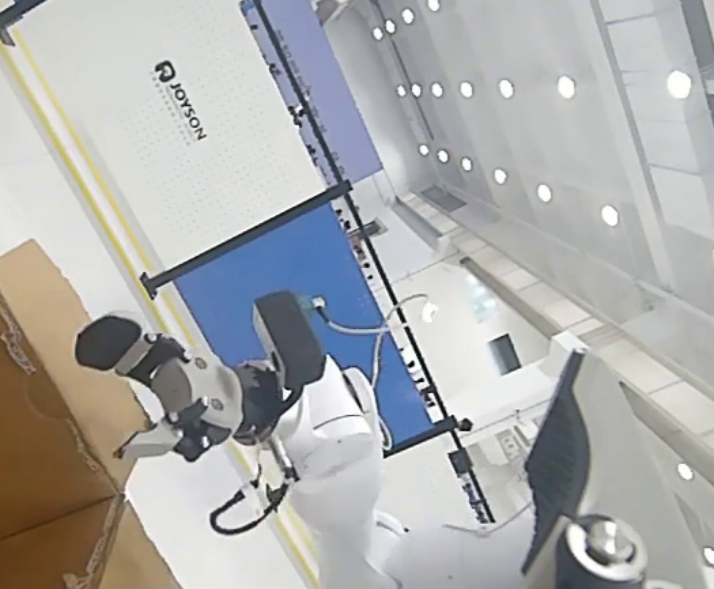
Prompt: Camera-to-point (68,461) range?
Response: 53 cm.

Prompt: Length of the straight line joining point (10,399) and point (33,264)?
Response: 13 cm.

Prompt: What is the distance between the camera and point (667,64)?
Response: 627 cm.

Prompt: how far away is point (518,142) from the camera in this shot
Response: 864 cm.

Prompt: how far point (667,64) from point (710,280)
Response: 211 cm.

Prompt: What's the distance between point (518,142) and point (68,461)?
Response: 867 cm.

